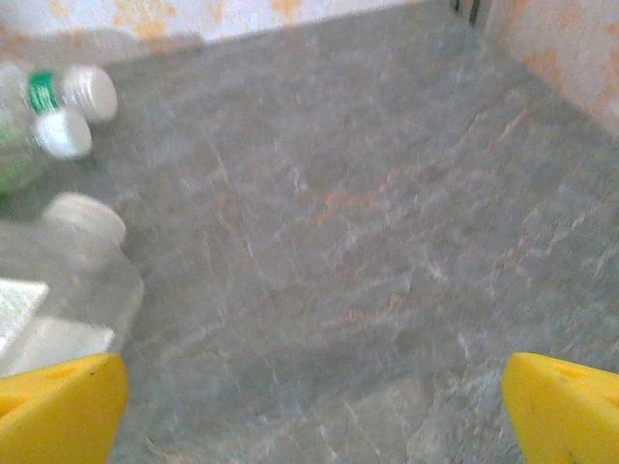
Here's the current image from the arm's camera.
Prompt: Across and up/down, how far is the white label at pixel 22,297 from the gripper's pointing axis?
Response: left: 12.0 cm, down: 2.0 cm

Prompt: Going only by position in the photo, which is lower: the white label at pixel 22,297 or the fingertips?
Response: the fingertips

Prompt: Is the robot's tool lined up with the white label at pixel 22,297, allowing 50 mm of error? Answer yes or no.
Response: no

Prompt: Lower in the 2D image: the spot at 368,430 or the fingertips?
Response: the spot at 368,430

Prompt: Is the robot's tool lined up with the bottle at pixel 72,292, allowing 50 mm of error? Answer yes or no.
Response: no

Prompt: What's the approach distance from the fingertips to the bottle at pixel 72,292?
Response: about 6.3 cm

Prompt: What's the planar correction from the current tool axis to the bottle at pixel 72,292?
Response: left: 10.3 cm, down: 2.2 cm

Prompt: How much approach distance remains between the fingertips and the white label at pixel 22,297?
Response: about 5.7 cm

